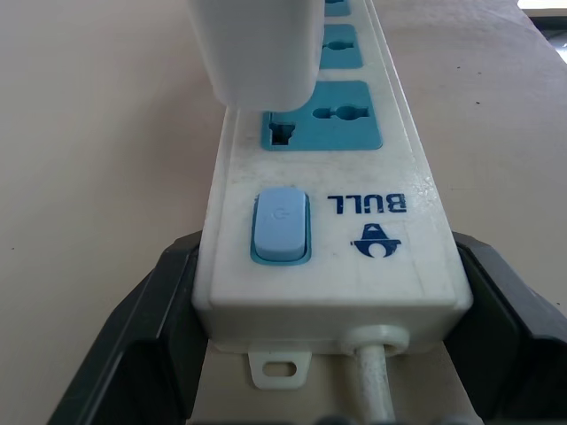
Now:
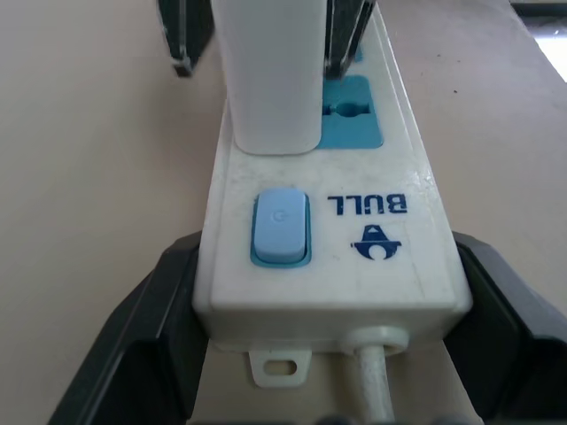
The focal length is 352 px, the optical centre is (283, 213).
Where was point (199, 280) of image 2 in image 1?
[199, 276]
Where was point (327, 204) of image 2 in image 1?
[327, 204]
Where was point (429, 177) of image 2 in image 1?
[428, 178]
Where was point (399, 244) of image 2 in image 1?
[398, 243]
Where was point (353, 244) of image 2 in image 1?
[352, 242]
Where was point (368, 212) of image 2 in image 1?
[367, 211]
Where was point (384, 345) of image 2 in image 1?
[385, 344]
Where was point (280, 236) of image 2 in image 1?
[280, 234]
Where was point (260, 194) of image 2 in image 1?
[261, 193]
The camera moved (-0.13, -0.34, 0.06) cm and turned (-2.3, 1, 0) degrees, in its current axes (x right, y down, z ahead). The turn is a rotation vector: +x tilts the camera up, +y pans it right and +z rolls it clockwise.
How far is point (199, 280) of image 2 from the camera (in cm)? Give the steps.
Match in image 1: (199, 276)
Lens distortion: small
Corrected for the turn = (199, 276) rotated by (2.3, -1, 0) degrees = (193, 262)
Shift in y = 262 - 280 = -18 px
Pixels from centre = 262 - 213 = 49 px
Depth = (focal length · move down - pixels from centre · move ahead) / shift = (352 · (-0.34) - 49 · 0.06) / (-18) = (-119.68 - 2.94) / (-18) = -122.62 / (-18) = 6.8 cm
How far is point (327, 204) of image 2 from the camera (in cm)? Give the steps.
Match in image 1: (327, 204)
Lens distortion: small
Corrected for the turn = (327, 204) rotated by (2.3, -1, 0) degrees = (321, 190)
Shift in y = 190 - 204 = -14 px
Pixels from centre = 190 - 213 = -23 px
Depth = (focal length · move down - pixels from centre · move ahead) / shift = (352 · (-0.34) - (-23) · 0.06) / (-14) = (-119.68 - (-1.38)) / (-14) = -118.3 / (-14) = 8.4 cm
